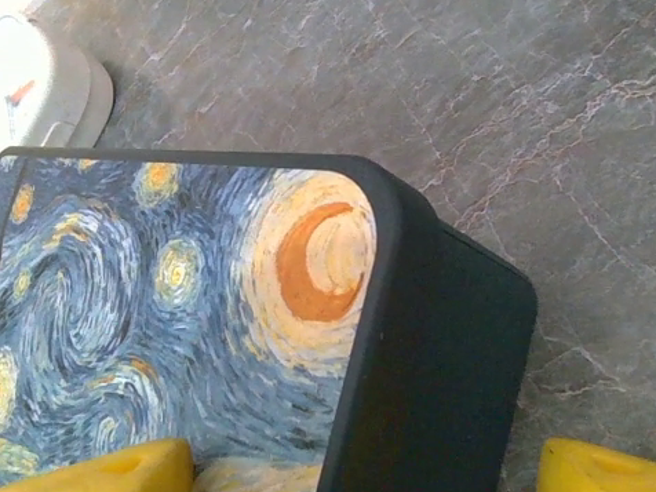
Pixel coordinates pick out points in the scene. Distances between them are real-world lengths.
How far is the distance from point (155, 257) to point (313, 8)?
153mm

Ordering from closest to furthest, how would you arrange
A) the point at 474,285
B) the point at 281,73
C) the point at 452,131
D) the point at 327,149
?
the point at 474,285
the point at 452,131
the point at 327,149
the point at 281,73

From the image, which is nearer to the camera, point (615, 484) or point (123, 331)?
point (615, 484)

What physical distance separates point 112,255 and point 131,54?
0.23 m

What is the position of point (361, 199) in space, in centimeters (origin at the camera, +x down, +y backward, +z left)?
(-0.7, -8.6, -0.5)

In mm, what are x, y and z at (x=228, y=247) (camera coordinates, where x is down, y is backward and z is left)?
(0, -103, 19)

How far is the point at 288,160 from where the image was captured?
99mm

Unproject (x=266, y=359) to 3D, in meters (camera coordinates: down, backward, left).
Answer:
(0.019, -0.090, 0.010)

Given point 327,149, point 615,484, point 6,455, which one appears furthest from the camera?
point 327,149

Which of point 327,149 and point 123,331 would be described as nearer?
point 123,331

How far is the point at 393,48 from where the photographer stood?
0.633 ft

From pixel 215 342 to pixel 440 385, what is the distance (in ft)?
0.14

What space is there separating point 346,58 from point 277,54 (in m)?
0.04

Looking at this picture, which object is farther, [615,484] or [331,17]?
[331,17]

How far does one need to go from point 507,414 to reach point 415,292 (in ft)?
0.21

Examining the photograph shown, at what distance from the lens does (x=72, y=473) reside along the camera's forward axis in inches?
3.11

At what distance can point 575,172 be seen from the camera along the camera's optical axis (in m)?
0.14

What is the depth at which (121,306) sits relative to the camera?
12.0 cm

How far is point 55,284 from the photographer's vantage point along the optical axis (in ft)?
0.46

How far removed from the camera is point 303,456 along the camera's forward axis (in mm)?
80

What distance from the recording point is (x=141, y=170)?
0.13 meters

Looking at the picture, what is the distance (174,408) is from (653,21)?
15.0 centimetres

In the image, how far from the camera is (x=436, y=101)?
175 millimetres
